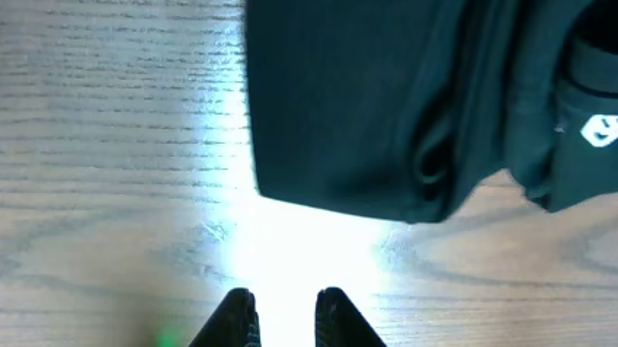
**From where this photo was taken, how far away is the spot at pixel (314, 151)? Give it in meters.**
roughly 0.194m

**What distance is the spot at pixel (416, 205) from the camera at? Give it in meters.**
roughly 0.215m

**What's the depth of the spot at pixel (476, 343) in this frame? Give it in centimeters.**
roughly 32.0cm

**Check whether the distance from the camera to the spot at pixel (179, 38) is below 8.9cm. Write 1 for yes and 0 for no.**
0

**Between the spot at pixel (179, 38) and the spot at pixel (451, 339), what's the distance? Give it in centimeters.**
roughly 25.6cm

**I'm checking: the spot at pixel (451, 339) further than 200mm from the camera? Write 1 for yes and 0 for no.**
1

